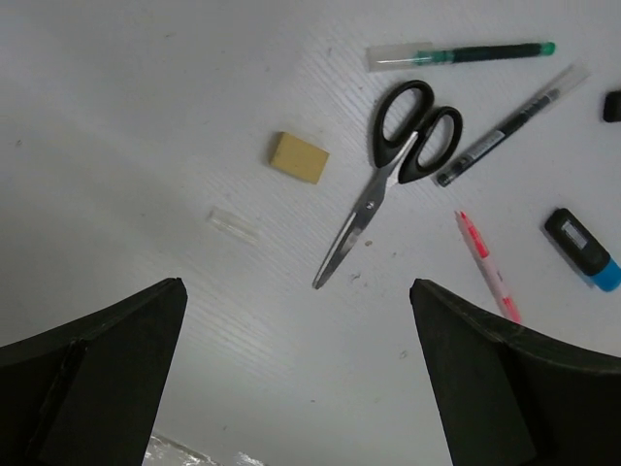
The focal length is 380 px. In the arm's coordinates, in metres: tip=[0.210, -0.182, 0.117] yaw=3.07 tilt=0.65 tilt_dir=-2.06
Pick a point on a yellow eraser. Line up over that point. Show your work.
Yellow eraser: at (296, 157)
Where the gripper would land: (256, 217)
Error right in the picture ≈ 0.024 m
Error up in the picture ≈ 0.039 m
Picture right, in the arm's axes = (cos(yaw), sin(yaw)) = (cos(3.07), sin(3.07)) = (-0.997, 0.072)
Picture up, in the arm's axes = (-sin(yaw), cos(yaw)) = (-0.072, -0.997)
Move = error right × picture right + error up × picture up = 0.024 × (-0.997, 0.072) + 0.039 × (-0.072, -0.997) = (-0.027, -0.037) m
New position = tip + move = (0.210, -0.182) + (-0.027, -0.037) = (0.183, -0.219) m
Distance to move = √((-0.027)² + (-0.037)²) = 0.046 m
Lined up before moving (within 0.02 m)? 0.046 ≥ 0.02, so no
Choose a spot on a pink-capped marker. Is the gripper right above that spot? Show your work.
Pink-capped marker: at (481, 254)
Where the gripper would land: (256, 217)
Error right in the picture ≈ 0.178 m
Error up in the picture ≈ -0.044 m
Picture right, in the arm's axes = (cos(yaw), sin(yaw)) = (cos(3.07), sin(3.07)) = (-0.997, 0.072)
Picture up, in the arm's axes = (-sin(yaw), cos(yaw)) = (-0.072, -0.997)
Move = error right × picture right + error up × picture up = 0.178 × (-0.997, 0.072) + (-0.044) × (-0.072, -0.997) = (-0.174, 0.057) m
New position = tip + move = (0.210, -0.182) + (-0.174, 0.057) = (0.036, -0.125) m
Distance to move = √((-0.174)² + 0.057²) = 0.183 m
Lined up (within 0.02 m)? 0.183 ≥ 0.02, so no
